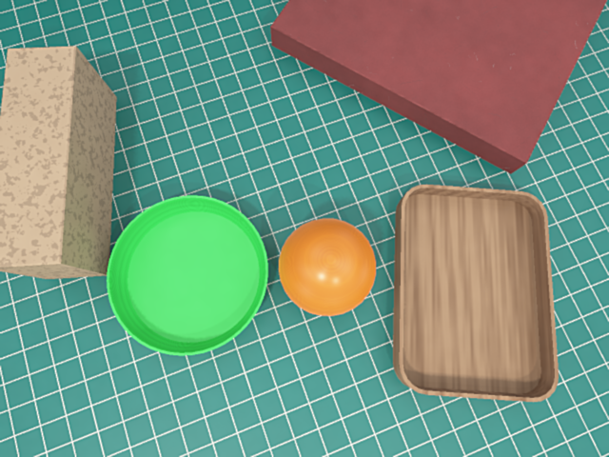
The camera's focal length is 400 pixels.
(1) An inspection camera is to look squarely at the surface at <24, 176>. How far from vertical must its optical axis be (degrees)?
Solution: 0 degrees
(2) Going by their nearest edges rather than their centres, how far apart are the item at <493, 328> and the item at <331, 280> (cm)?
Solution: 2.3 centimetres
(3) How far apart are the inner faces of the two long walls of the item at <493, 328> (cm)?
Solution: 10.3 centimetres
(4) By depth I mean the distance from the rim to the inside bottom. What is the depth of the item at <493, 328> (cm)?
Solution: 1.6 centimetres
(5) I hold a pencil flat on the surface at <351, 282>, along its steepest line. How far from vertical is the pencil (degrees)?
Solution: 55 degrees
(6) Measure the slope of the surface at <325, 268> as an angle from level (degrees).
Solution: 10 degrees
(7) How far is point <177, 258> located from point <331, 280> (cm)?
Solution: 12.5 centimetres
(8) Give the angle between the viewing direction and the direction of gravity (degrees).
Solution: 13 degrees
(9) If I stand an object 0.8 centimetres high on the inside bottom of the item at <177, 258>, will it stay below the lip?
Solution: Yep
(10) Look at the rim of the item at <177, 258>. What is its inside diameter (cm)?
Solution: 10.8 centimetres
